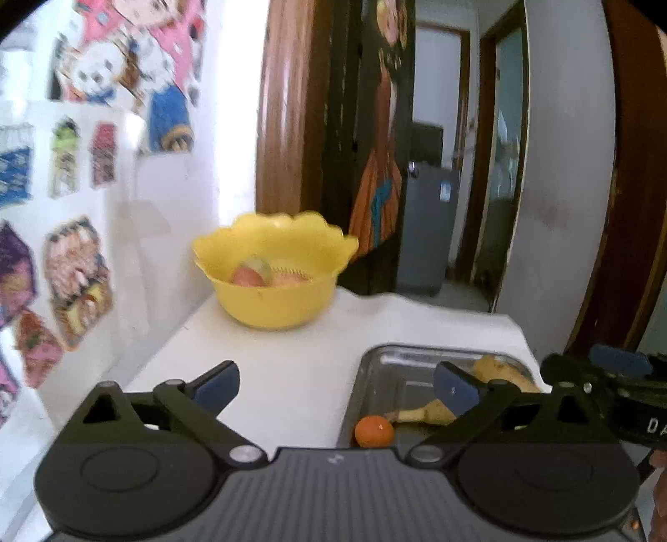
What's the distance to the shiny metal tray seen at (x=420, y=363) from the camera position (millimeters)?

I'd say 348 mm.

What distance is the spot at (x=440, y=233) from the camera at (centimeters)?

It's about 184.8 cm away.

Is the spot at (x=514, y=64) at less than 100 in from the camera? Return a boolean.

true

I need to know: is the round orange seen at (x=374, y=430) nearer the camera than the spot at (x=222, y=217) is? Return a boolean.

true

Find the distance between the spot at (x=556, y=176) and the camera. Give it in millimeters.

Depth: 994 mm.

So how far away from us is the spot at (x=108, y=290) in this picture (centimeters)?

That's 24.6 cm.

